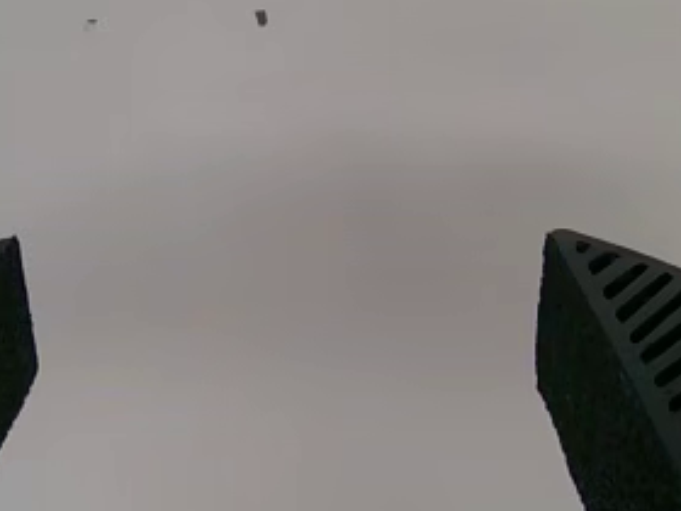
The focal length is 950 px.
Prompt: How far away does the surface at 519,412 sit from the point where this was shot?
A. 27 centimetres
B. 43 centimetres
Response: A.

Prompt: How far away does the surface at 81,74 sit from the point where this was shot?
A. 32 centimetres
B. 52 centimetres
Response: A.

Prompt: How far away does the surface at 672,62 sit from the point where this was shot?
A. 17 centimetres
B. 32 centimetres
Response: B.

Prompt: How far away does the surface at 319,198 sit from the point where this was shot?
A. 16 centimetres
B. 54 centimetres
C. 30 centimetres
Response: C.

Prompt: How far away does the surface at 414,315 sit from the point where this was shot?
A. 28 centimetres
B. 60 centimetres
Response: A.

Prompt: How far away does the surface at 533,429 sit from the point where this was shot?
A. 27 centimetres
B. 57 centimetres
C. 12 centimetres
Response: A.

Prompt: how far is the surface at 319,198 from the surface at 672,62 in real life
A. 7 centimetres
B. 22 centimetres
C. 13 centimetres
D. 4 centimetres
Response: C.

